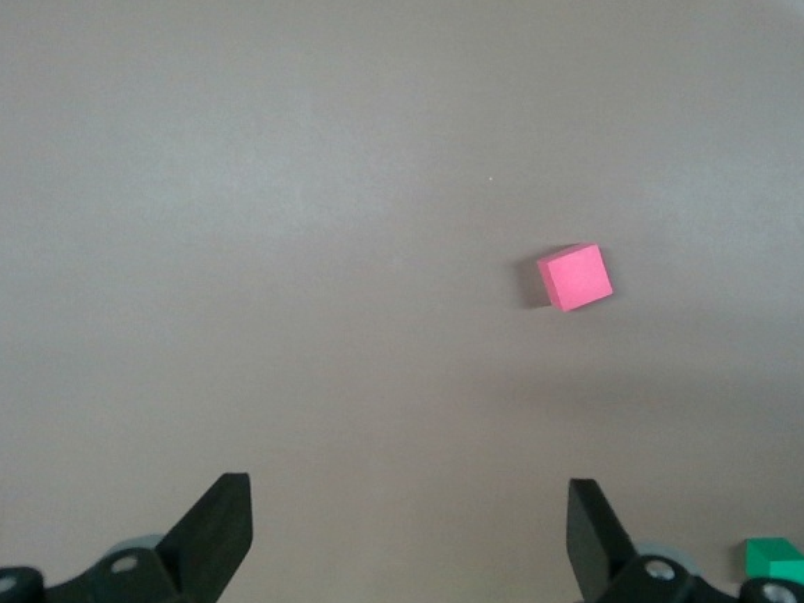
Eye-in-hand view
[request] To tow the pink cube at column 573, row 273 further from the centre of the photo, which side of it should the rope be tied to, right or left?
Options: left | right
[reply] right
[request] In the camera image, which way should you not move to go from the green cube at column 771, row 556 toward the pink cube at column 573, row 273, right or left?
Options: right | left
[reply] right
